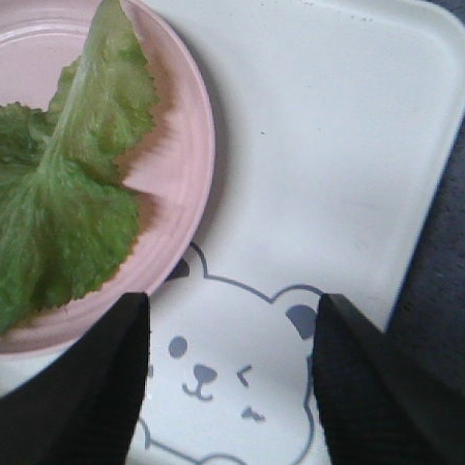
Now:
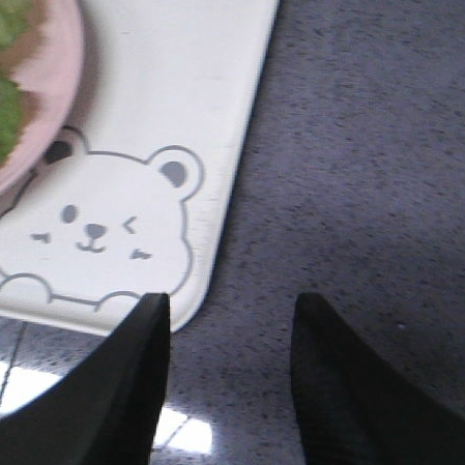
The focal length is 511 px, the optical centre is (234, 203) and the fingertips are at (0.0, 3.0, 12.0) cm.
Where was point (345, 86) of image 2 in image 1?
out of view
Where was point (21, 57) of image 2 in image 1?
[141, 153]
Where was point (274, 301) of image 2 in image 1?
out of view
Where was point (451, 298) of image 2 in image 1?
out of view
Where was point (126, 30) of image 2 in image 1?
[264, 130]
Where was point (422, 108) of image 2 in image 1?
out of view
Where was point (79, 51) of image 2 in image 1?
[207, 153]
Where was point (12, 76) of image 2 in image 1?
[130, 173]
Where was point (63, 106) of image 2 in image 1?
[184, 218]
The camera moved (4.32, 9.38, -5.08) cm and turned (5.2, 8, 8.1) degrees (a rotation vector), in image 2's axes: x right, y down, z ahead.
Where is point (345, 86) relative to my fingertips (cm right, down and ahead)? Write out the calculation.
In image 1: out of view, so can't triangulate
Estimated depth: about 31.2 cm
Right of the camera = (x - centre x) * depth / focal length = (345 - 234) * 31.2 / 511 = 6.8 cm
Down from the camera = (y - centre y) * depth / focal length = (86 - 203) * 31.2 / 511 = -7.1 cm
Offset = (right, down, depth) - fingertips = (6.8, -7.1, 31.2) - (0.0, 3.0, 12.0) = (6.8, -10.1, 19.2) cm
If I closed now, would that point be between the fingertips? no
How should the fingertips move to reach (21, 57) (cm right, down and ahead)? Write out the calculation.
In image 1: (141, 153)
Lens distortion: small
With the camera's turn undone = (141, 153) rotated by (-5.2, -8, -8.1) degrees = (62, 218)
Shift in y = 218 - 57 = 161 px
Pixels from centre = 218 - 203 = 15 px
Depth = (focal length * move down - pixels from centre * move ahead) / shift = (511 * 9.38 - 15 * (-5.08)) / 161 = (4793.18 - (-76.2)) / 161 = 4869.38 / 161 = 30.2 cm
Right of the camera = (x - centre x) * depth / focal length = (21 - 234) * 30.2 / 511 = -12.6 cm
Down from the camera = (y - centre y) * depth / focal length = (57 - 203) * 30.2 / 511 = -8.6 cm
Offset = (right, down, depth) - fingertips = (-12.6, -8.6, 30.2) - (0.0, 3.0, 12.0) = (-12.6, -11.6, 18.2) cm
If I closed now, would that point be between the fingertips? no
